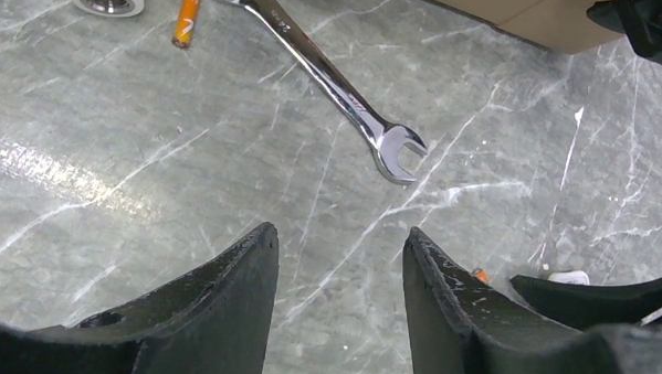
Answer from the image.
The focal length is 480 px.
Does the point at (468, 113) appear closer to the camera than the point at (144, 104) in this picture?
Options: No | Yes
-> No
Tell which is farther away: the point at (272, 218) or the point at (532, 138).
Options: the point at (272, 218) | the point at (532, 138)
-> the point at (532, 138)
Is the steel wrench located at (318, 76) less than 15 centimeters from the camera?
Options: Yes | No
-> No
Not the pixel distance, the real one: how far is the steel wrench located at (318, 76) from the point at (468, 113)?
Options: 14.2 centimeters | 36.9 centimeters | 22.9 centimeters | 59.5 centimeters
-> 14.2 centimeters
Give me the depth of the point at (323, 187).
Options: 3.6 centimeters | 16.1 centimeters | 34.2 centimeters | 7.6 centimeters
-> 34.2 centimeters
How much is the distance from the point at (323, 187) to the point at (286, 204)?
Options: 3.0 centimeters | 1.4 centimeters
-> 3.0 centimeters
